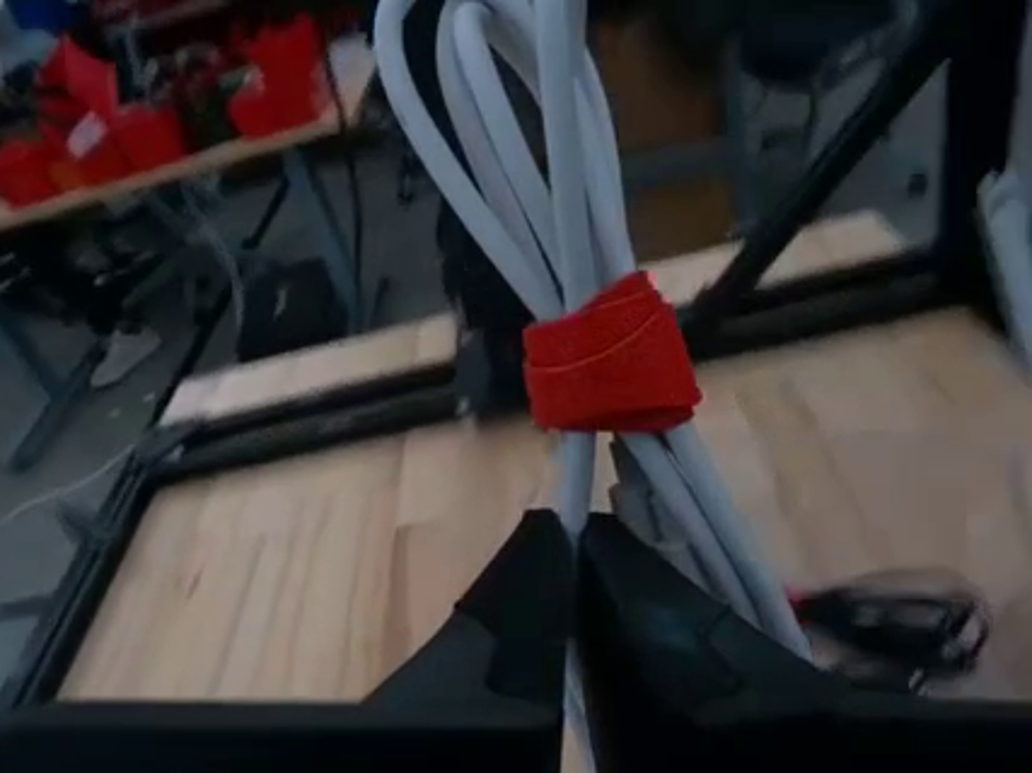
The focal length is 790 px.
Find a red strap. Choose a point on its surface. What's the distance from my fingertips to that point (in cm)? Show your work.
Where the fingertips would meet: at (580, 559), depth ≈ 11.0 cm
Red strap: at (607, 363), depth ≈ 9.6 cm
Forward = object depth − fingertip depth = 9.6 − 11.0 = -1.4 cm
Right of the fingertips ≈ 0.2 cm
Down from the fingertips ≈ -2.6 cm
Straight-line distance = √(forward² + right² + down²) = √((-1.4)² + 0.2² + (-2.6)²) = 3.0 cm
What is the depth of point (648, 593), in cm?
8.0
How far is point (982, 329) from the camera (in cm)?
60.4
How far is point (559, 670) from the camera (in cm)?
6.5
